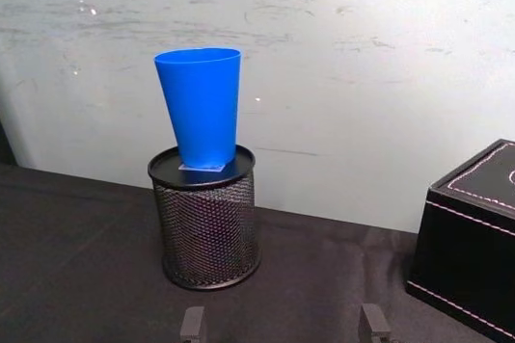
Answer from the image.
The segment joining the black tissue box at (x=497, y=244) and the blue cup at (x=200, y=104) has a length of two hundred twelve millimetres.
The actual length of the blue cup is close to ninety-seven millimetres.
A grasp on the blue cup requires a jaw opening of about fifty-one millimetres.
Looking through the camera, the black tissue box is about two hundred thirty-one millimetres away.
